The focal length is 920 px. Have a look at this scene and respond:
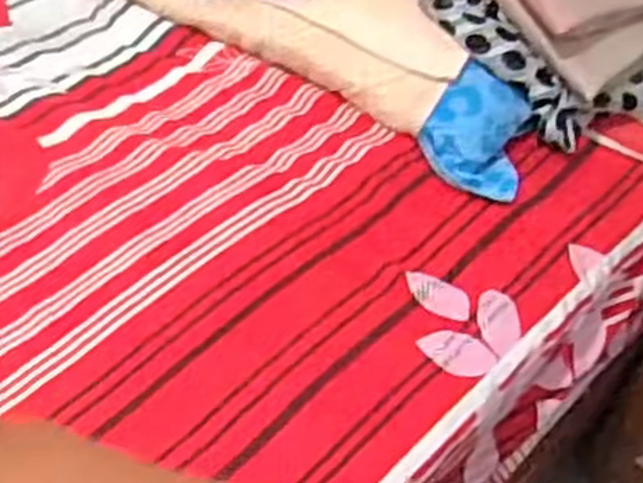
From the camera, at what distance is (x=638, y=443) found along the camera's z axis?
3.544 ft

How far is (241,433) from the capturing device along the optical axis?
2.048 ft

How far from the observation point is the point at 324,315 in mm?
691

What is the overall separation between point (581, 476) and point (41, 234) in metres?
0.748

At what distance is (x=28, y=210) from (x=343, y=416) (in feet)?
1.032

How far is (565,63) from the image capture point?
2.581 feet

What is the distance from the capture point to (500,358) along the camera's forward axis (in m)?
0.687

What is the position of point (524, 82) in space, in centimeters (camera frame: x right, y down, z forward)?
(17.1, -13.5, 81.2)

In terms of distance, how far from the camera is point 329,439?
625 mm

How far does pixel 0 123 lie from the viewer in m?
0.815

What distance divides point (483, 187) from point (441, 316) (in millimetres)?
150

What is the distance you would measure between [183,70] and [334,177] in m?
0.211

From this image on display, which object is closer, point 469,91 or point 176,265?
point 176,265

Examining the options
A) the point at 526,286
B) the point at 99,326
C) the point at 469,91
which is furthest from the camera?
the point at 469,91

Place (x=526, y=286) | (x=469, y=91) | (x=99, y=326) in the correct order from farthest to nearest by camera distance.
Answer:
(x=469, y=91)
(x=526, y=286)
(x=99, y=326)

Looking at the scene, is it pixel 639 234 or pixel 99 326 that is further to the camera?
pixel 639 234

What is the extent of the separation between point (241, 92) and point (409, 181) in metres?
0.192

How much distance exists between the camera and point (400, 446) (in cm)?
63.7

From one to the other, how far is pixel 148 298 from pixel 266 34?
1.053 ft

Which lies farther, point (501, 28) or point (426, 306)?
point (501, 28)

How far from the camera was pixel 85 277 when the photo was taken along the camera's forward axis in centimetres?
69.1

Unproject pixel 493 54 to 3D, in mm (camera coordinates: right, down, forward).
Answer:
(145, -159, 812)

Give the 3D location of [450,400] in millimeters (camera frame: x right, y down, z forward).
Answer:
(90, 113, 663)
